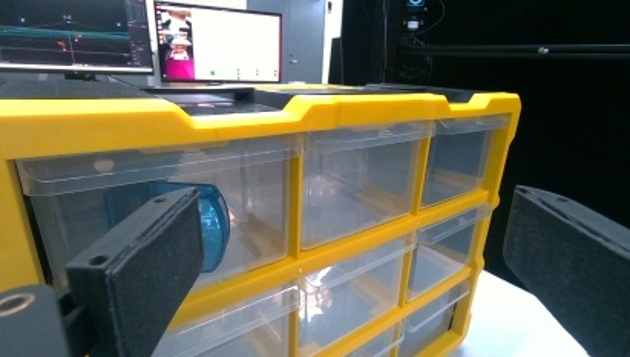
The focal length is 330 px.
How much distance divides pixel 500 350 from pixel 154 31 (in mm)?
1616

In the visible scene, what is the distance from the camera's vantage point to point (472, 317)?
469mm

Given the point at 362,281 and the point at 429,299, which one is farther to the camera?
the point at 429,299

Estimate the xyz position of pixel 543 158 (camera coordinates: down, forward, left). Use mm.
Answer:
(-62, 1015, -707)

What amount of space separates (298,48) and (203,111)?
398.2 cm

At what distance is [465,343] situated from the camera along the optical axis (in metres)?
0.422

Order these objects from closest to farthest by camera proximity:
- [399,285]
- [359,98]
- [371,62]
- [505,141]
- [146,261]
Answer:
[146,261] < [359,98] < [399,285] < [505,141] < [371,62]

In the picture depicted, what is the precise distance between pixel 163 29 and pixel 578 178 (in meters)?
1.632

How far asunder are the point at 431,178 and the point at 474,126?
0.056m

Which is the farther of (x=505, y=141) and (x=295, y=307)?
(x=505, y=141)

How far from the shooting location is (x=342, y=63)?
1.449 m

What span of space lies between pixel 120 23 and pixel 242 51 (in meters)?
0.517

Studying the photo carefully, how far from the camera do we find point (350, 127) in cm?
19.8

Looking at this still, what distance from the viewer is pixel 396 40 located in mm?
1303

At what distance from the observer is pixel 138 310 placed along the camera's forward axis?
0.219 ft

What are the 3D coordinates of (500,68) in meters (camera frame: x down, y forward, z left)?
(-0.364, 1.084, -0.612)

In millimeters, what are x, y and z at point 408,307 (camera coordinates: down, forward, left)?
(124, 316, -90)

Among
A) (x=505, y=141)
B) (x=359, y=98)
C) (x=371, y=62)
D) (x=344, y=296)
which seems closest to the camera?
(x=359, y=98)

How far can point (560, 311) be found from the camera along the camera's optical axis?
0.078 m

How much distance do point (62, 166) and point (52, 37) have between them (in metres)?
1.591

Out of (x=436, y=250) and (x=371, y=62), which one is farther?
(x=371, y=62)

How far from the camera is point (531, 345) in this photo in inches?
16.68

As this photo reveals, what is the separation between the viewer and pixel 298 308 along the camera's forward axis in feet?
0.745
